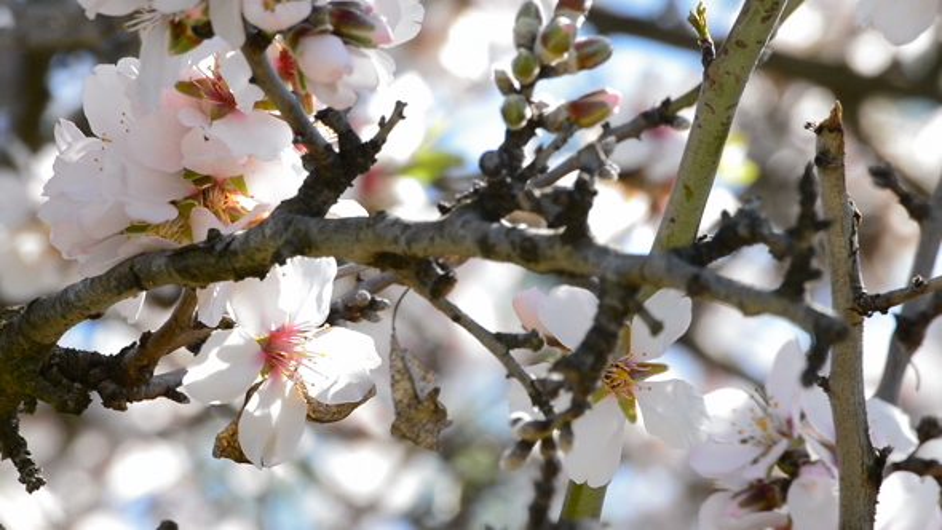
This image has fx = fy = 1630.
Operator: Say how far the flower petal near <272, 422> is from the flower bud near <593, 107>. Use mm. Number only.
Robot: 94
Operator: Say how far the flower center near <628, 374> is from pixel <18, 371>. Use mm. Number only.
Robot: 126
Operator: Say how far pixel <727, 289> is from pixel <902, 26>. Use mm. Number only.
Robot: 161
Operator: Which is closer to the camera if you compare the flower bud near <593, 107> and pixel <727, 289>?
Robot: pixel <727, 289>
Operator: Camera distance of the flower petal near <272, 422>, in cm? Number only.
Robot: 33.1
